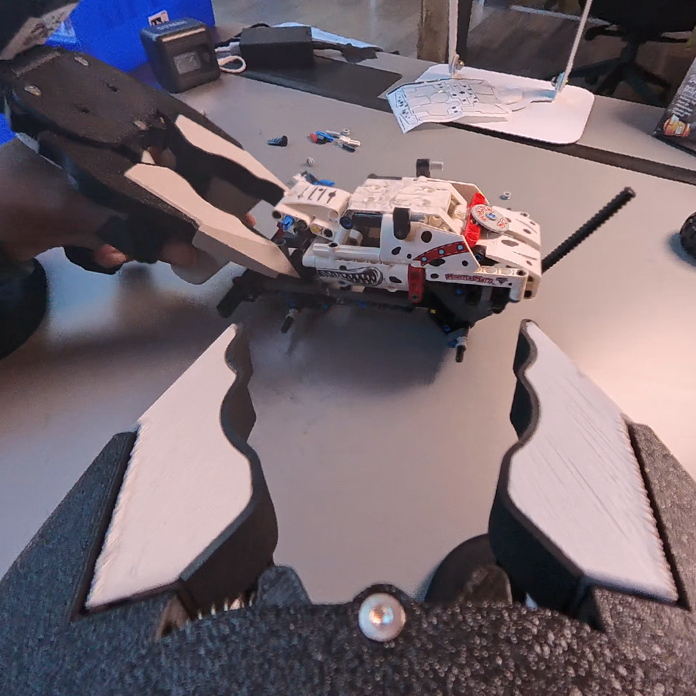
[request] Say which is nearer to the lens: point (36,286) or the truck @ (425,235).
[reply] the truck @ (425,235)
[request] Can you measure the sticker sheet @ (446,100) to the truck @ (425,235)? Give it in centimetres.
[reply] 36.4cm
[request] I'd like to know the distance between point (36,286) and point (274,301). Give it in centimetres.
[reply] 17.5cm
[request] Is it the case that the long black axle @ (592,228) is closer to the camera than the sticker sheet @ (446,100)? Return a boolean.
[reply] true
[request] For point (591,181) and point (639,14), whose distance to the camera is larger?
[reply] point (639,14)
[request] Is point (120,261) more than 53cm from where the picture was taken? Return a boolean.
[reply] false
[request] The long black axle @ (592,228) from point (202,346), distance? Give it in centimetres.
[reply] 26.1cm
